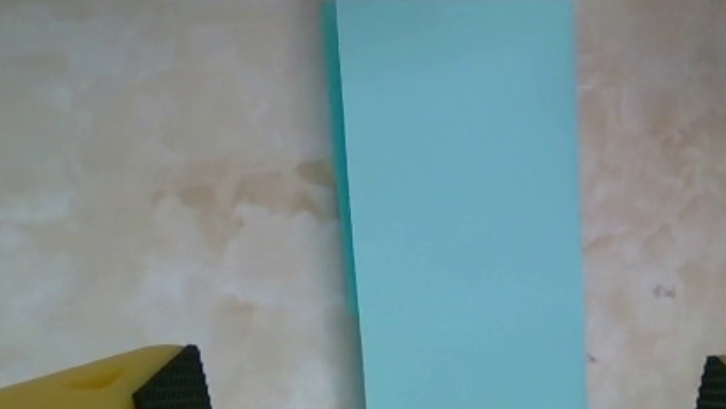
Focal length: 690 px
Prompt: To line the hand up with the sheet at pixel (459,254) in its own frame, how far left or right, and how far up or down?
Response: 0.3 centimeters right, 7.2 centimeters down.

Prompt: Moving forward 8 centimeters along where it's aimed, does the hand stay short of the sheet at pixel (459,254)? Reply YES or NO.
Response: YES.

